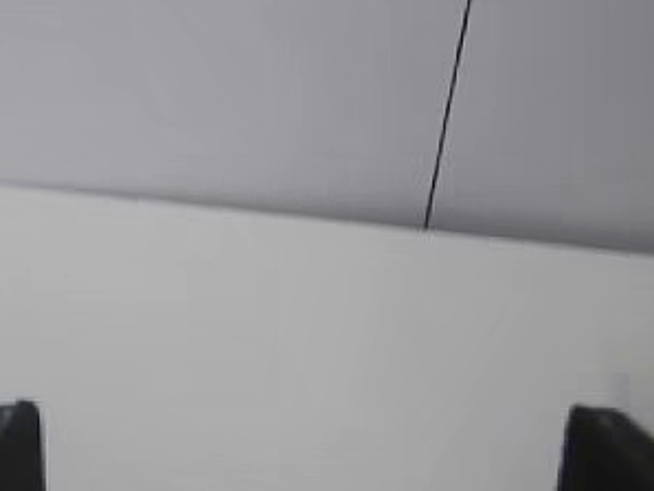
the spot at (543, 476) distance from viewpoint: 21 in
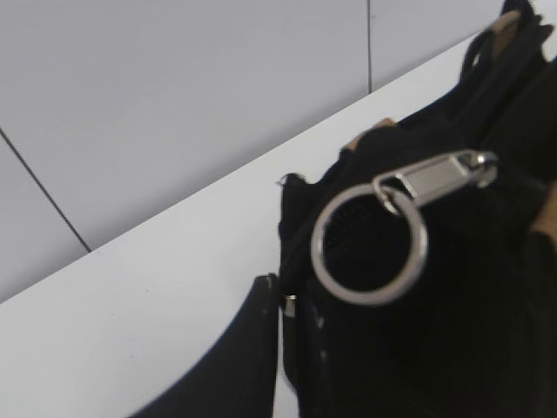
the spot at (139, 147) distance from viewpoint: 17 in
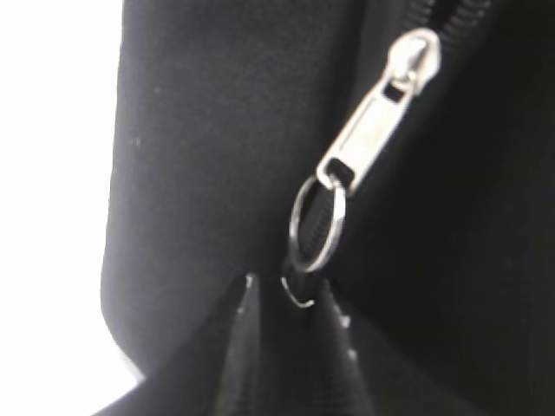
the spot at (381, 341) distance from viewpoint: 3 in
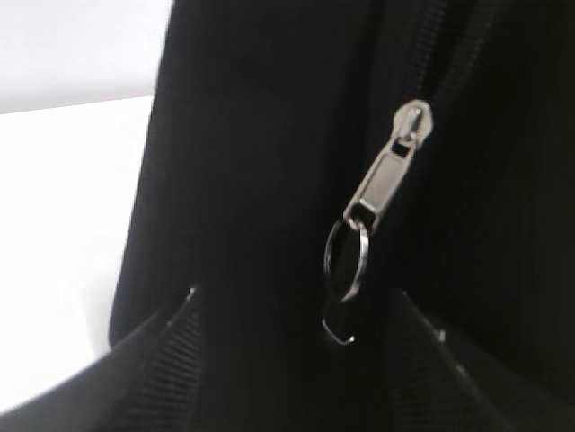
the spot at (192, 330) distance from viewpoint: 4 in
